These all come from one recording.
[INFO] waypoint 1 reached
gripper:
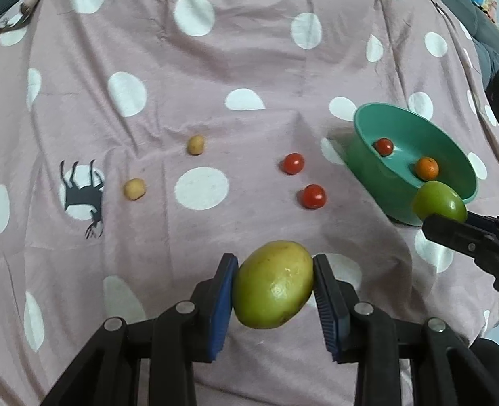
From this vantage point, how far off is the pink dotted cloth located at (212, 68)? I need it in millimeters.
355 millimetres
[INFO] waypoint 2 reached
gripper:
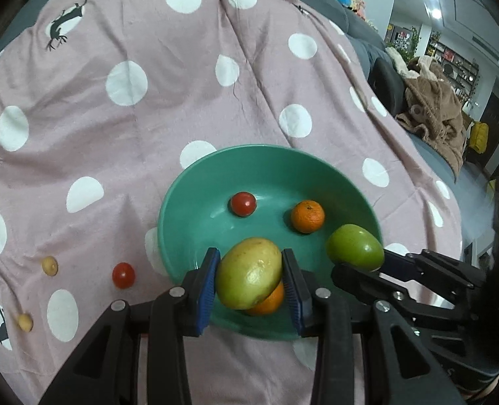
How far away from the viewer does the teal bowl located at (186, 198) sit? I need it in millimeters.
197 millimetres
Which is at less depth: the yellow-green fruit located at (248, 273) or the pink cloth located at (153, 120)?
the yellow-green fruit
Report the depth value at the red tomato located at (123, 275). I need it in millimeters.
170 millimetres
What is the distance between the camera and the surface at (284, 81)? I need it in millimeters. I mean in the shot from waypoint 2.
349 millimetres
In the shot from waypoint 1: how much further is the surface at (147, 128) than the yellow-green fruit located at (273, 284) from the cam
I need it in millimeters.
224 millimetres
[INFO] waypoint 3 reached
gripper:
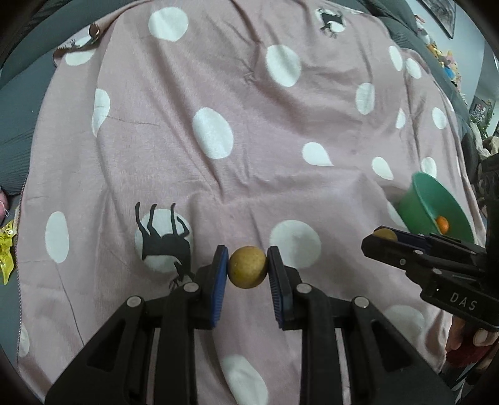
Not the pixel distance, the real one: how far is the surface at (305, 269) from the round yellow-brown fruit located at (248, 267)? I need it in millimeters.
133 millimetres
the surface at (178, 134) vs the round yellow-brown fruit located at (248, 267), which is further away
the surface at (178, 134)
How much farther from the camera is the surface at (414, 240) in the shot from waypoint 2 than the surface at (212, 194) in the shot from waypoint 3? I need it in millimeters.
37 millimetres
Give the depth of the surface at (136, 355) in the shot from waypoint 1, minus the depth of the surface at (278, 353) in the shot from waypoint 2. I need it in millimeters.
-84 millimetres
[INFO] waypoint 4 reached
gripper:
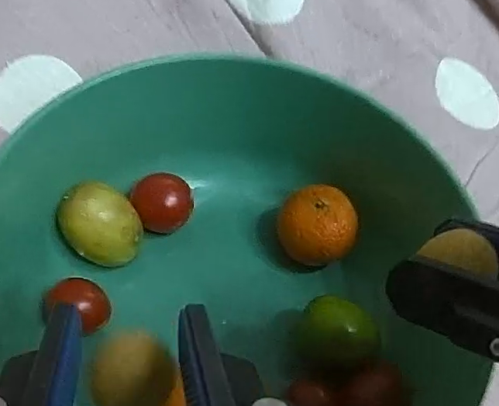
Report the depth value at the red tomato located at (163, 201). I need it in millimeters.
232 millimetres
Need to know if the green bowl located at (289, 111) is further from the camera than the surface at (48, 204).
yep
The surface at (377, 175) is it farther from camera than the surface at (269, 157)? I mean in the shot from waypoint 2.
yep
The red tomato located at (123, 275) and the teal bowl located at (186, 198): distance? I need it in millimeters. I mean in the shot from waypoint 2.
106 millimetres
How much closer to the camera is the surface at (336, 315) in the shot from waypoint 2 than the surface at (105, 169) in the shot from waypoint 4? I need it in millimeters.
161 millimetres
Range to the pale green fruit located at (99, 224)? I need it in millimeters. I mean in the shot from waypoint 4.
207 millimetres
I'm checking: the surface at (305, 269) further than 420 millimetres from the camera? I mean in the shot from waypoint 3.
nope
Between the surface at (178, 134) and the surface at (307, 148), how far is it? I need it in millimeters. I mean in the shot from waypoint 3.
222 millimetres
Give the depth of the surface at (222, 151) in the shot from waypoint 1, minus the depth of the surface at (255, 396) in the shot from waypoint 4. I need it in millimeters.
261 millimetres
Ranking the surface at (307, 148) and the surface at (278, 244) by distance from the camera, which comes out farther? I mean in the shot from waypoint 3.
the surface at (307, 148)
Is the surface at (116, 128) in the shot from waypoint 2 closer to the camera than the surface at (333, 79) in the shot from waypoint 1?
yep
